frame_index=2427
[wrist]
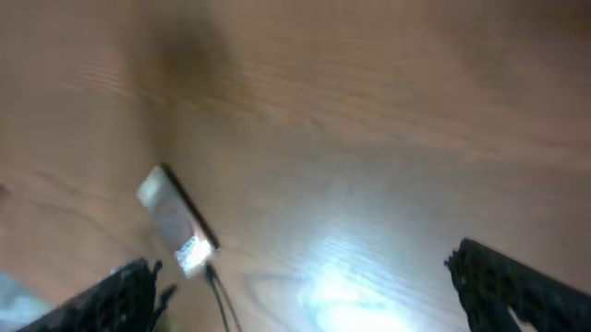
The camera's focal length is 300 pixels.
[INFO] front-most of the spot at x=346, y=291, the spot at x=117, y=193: The spot at x=346, y=291
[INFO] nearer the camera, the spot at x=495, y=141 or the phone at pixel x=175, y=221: The spot at x=495, y=141
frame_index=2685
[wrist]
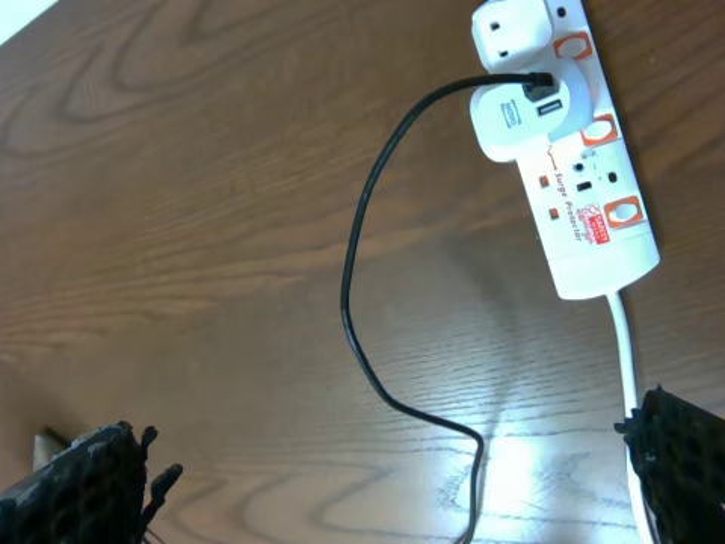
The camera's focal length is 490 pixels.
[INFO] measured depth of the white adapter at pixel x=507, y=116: 292 mm
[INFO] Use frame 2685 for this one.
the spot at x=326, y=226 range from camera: 418 mm
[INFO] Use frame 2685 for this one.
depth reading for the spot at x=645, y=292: 326 mm
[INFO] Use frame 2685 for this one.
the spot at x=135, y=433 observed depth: 557 mm
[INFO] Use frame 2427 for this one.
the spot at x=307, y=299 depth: 374 mm
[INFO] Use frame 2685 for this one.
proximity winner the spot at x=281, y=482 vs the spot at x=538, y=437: The spot at x=538, y=437
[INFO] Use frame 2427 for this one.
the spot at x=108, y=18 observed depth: 545 mm
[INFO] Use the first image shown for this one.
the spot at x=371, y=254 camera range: 340 mm
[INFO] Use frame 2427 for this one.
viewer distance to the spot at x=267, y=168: 399 mm
